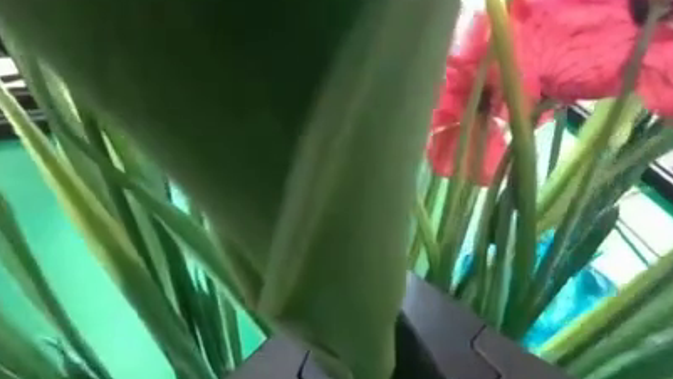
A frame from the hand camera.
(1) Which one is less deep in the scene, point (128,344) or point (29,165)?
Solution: point (128,344)
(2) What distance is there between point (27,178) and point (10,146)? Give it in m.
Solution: 0.059 m
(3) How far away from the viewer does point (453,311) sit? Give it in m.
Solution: 0.080 m
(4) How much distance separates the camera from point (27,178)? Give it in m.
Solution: 0.478 m
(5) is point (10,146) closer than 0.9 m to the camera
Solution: yes
